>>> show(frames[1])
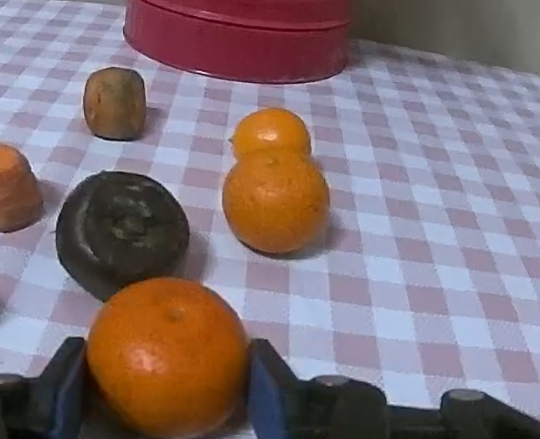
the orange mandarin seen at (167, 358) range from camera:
5 inches.
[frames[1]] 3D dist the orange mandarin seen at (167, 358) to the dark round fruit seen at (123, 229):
3 inches.
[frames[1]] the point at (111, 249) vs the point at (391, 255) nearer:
The point at (111, 249).
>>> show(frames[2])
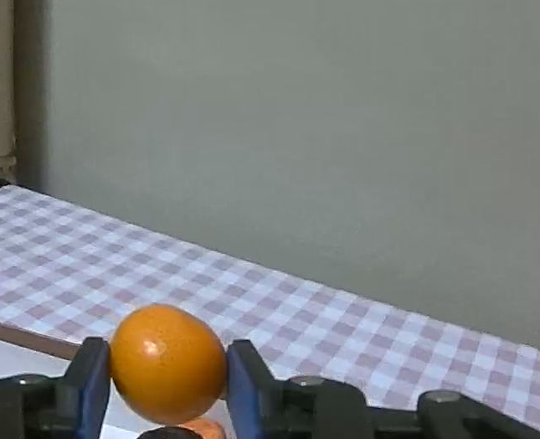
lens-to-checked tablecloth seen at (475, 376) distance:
16 inches.
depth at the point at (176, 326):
5 inches.
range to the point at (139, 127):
24 inches.
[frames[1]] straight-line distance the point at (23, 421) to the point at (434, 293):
7 inches.
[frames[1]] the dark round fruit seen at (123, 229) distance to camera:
7 inches.
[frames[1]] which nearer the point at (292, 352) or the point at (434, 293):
The point at (292, 352).
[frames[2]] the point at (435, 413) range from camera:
4 inches.
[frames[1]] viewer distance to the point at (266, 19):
14 inches.
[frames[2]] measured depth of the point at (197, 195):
24 inches.
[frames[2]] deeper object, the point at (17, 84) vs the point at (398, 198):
The point at (17, 84).
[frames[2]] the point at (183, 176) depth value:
24 inches.
